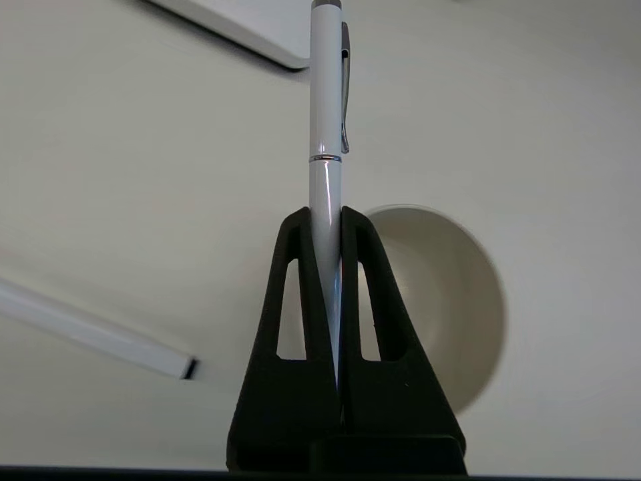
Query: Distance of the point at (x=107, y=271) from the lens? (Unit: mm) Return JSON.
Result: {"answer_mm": 236}
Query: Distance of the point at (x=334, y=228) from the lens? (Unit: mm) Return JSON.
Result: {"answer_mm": 130}
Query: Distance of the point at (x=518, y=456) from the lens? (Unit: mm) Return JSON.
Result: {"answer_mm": 299}
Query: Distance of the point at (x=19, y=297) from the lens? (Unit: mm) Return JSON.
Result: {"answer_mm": 217}
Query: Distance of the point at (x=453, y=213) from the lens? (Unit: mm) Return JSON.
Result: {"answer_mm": 318}
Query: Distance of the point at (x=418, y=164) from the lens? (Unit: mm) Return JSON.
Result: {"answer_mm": 316}
